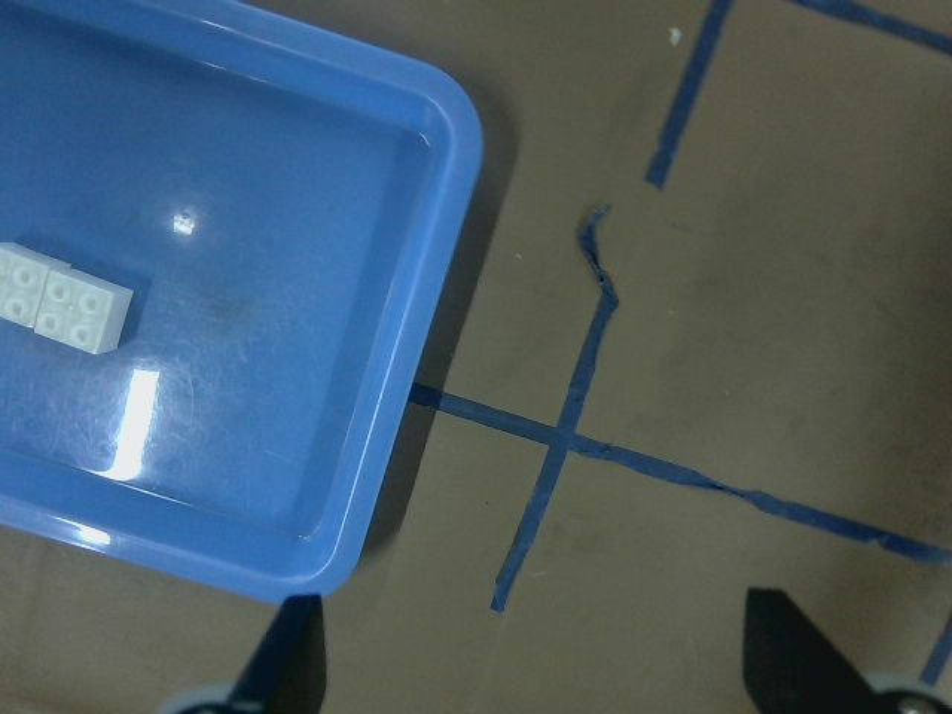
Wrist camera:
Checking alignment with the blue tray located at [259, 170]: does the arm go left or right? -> Left
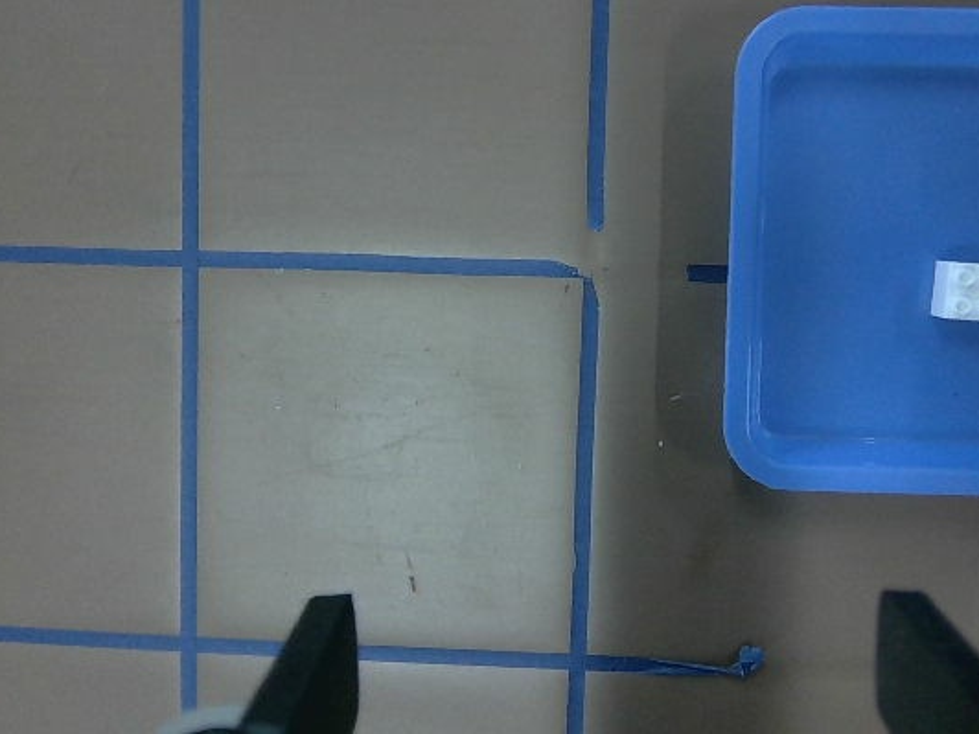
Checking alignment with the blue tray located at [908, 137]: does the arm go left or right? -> Right
